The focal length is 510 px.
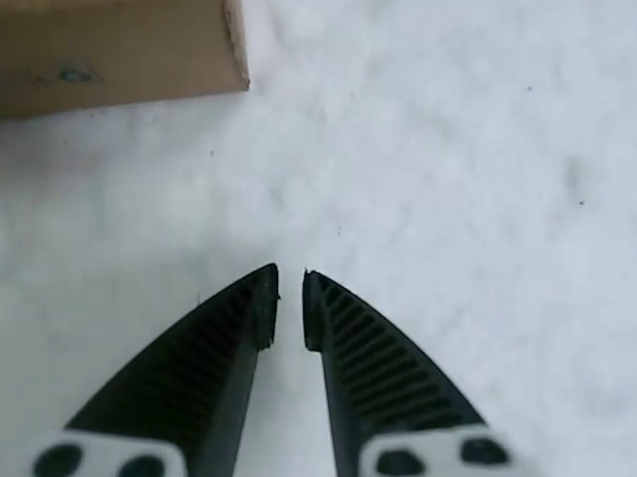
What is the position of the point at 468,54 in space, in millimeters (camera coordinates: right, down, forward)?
(44, -54, 150)

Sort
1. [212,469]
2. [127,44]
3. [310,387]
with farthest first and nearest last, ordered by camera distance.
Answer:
[310,387], [127,44], [212,469]

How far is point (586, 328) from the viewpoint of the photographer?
14.2 cm

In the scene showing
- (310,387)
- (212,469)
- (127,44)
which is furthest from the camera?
(310,387)

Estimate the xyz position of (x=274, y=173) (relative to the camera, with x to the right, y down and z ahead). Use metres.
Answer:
(-0.013, -0.018, 0.145)

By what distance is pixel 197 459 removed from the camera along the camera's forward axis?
0.258 feet

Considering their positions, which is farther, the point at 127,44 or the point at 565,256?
the point at 565,256

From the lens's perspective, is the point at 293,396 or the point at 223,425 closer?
the point at 223,425

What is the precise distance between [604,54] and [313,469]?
0.14m

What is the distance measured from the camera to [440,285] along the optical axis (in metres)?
0.14

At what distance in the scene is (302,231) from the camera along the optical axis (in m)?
0.14

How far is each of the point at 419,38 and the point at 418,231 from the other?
0.06 m

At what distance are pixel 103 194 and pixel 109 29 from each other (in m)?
0.05

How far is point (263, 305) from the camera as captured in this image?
0.12 metres

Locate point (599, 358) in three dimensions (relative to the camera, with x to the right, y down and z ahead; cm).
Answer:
(7.7, 3.3, 14.2)

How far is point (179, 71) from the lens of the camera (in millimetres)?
127

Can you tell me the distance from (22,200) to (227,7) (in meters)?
0.08

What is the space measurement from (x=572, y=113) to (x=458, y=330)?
0.233ft

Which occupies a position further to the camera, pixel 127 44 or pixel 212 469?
pixel 127 44

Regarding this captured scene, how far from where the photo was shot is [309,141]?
0.480 feet

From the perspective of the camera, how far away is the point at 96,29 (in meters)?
0.10

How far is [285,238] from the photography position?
0.14 metres

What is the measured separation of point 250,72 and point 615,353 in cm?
12.9
